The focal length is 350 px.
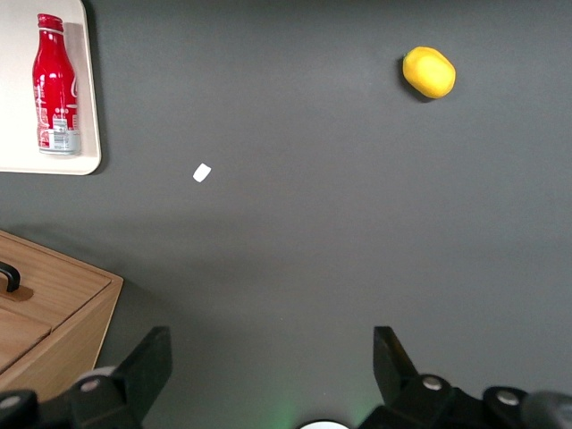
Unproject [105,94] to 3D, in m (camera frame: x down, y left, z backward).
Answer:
(-0.185, 0.284, -0.523)

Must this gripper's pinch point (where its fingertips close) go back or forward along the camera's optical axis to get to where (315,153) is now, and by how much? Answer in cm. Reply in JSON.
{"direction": "forward", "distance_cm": 38.9}

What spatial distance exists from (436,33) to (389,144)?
17.2cm

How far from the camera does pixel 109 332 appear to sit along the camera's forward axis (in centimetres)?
61.8

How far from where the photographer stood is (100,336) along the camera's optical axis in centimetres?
55.6

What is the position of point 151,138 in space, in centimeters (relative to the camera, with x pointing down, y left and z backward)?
(-12.1, 21.7, -53.8)

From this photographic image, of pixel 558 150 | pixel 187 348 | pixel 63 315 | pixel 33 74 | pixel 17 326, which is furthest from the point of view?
pixel 187 348

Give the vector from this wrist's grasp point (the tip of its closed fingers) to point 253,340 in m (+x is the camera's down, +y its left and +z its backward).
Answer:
(0.174, 0.057, -0.469)

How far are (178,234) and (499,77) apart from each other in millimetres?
562

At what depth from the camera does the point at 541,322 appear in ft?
2.02

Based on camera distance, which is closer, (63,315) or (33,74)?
(63,315)

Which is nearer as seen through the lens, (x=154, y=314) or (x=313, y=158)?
(x=313, y=158)

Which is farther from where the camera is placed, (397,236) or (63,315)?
(397,236)

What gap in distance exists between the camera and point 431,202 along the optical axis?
1.847ft

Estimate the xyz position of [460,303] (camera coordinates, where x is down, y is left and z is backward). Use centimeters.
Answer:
(15.7, -30.3, -60.7)

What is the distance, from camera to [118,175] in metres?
0.55

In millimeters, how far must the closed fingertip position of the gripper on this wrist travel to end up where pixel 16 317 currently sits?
400

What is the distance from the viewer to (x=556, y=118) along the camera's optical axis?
0.53 metres

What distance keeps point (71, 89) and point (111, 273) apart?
0.30 meters

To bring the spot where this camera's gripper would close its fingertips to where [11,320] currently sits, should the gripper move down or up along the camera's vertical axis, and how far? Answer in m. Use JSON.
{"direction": "down", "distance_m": 0.068}

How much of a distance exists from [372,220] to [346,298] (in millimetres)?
146

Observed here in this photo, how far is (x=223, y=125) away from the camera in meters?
0.53

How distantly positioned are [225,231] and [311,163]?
0.591 feet

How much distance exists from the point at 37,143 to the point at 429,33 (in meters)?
0.60

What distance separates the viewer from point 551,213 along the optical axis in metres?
0.57

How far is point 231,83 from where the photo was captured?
51.9 cm

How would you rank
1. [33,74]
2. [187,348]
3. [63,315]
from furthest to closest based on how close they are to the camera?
[187,348] > [33,74] > [63,315]
